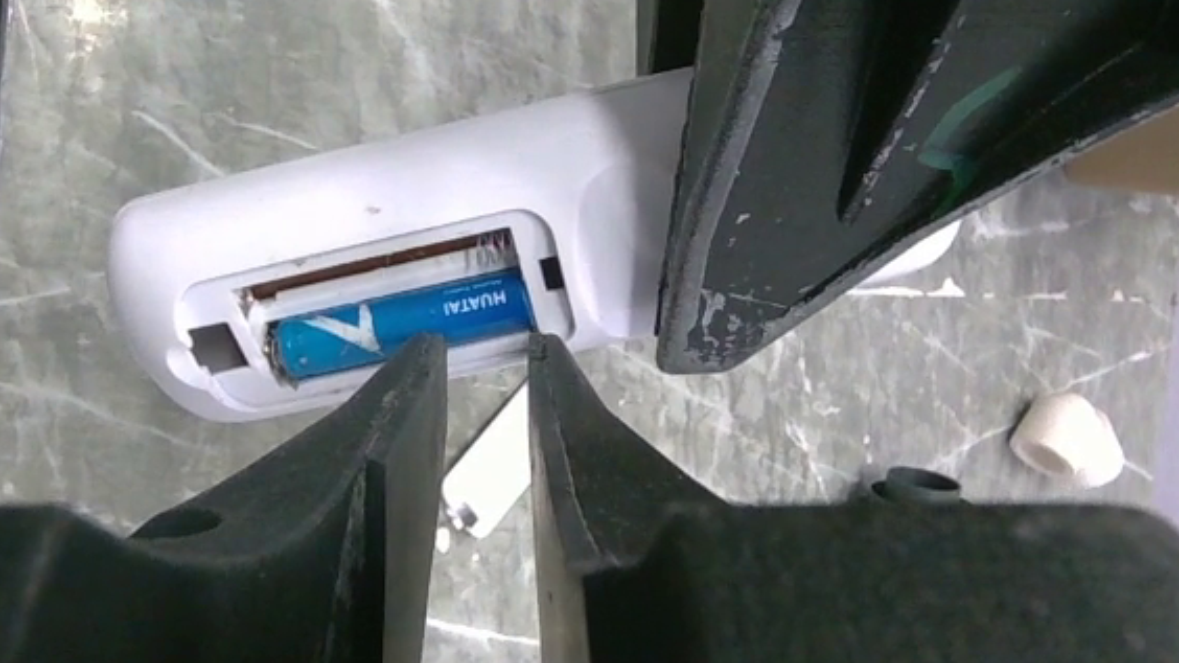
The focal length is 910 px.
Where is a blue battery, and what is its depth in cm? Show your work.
Pixel: (335, 339)
Edges: (272, 353), (527, 298)
Size in the image = sqrt((527 - 272)^2 + (353 - 298)^2) = 261 px
True size ≈ 4.3 cm
Distance = focal length * true size / size in the image = 910 * 4.3 / 261 = 15.0 cm
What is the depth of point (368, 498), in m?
0.082
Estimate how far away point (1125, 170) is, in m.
0.462
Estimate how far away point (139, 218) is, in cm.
14.4
